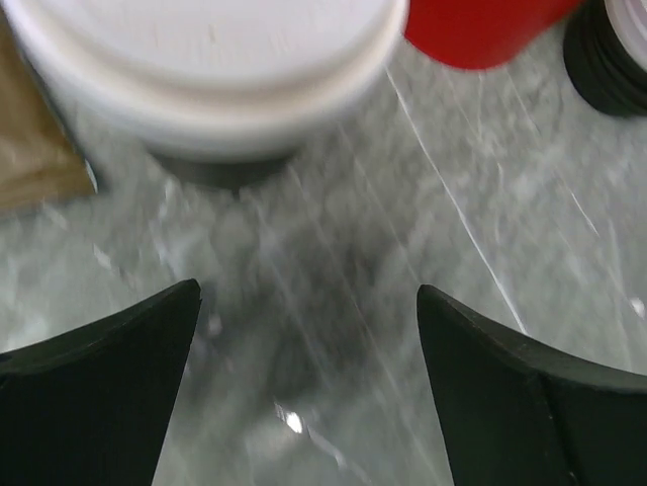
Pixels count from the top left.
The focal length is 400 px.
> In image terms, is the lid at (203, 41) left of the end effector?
yes
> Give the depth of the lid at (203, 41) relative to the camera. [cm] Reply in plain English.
The lid at (203, 41) sits 7.6 centimetres from the camera.
